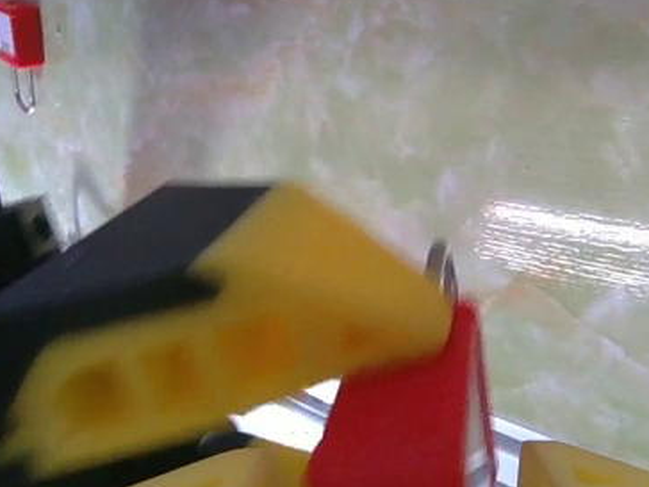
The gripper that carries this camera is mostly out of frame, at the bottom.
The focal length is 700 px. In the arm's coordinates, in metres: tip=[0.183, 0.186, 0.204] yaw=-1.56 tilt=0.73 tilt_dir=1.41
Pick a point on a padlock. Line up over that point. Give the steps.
Padlock: pixel (407, 453)
Going straight down, the gripper lands at: (397, 476)
Offset right in the image ≈ 0.005 m
Offset up in the image ≈ 0.008 m
Image right, in the arm's axes = (cos(yaw), sin(yaw)) = (cos(-1.56), sin(-1.56)) = (0.011, -1.000)
Image up, in the arm's axes = (-sin(yaw), cos(yaw)) = (1.000, 0.011)
Move = offset right * image right + offset up * image up = 0.005 * (0.011, -1.000) + 0.008 * (1.000, 0.011) = (0.008, -0.005) m
Target = tip + move = (0.183, 0.186) + (0.008, -0.005) = (0.191, 0.181) m
Distance to move = sqrt(0.008^2 + (-0.005)^2) = 0.009 m
Lined up to begin with (within 0.02 m)? 0.009 < 0.02, so yes
